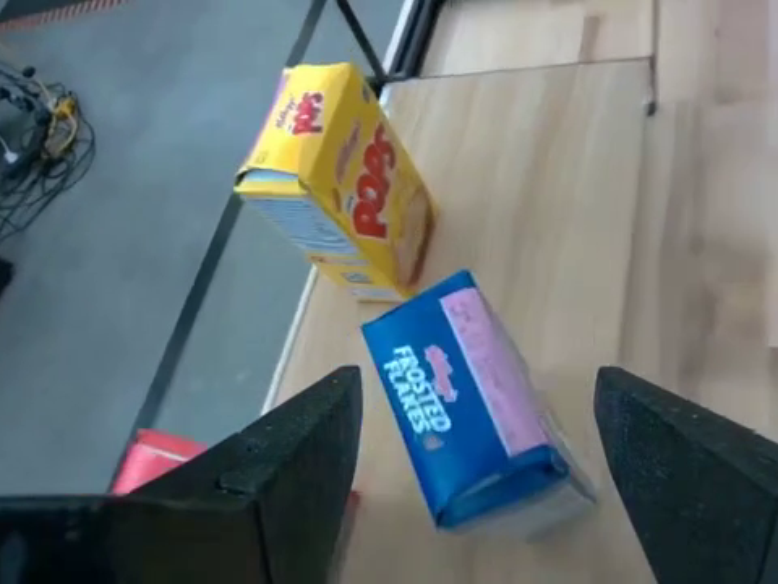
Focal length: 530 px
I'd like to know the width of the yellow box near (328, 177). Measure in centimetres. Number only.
7.6
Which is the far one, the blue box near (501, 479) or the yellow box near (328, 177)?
yellow box
